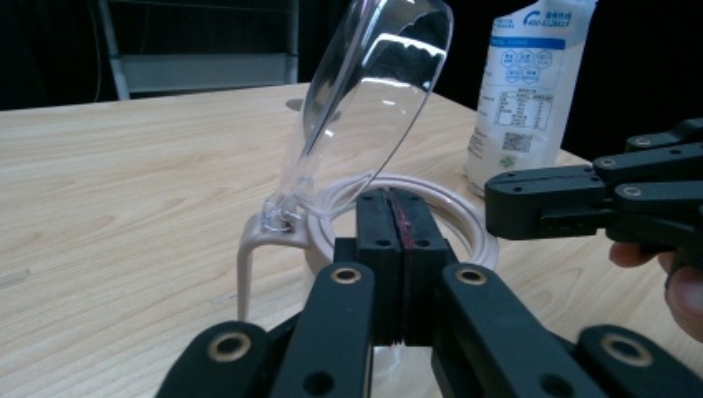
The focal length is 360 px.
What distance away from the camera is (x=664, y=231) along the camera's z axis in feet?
0.501

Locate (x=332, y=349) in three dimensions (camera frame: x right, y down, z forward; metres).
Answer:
(-0.003, 0.023, 0.054)

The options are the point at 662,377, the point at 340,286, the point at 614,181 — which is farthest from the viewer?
the point at 614,181

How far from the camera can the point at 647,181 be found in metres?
0.166

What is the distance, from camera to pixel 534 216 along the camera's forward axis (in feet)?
0.558

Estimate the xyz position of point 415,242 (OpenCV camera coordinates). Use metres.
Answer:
(0.015, 0.010, 0.084)

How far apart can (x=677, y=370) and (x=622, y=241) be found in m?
0.144

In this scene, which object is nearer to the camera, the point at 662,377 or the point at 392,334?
the point at 662,377

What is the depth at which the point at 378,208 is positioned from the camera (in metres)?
0.108

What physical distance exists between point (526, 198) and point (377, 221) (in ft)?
0.338

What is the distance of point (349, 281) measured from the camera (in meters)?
0.073

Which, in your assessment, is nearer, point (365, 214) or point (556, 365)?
point (556, 365)

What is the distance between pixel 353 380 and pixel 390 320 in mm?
35

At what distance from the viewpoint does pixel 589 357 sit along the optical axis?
0.054 meters

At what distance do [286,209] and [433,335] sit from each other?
8.2 centimetres

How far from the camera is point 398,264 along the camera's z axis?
3.25 inches

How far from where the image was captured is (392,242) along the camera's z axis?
3.32 inches
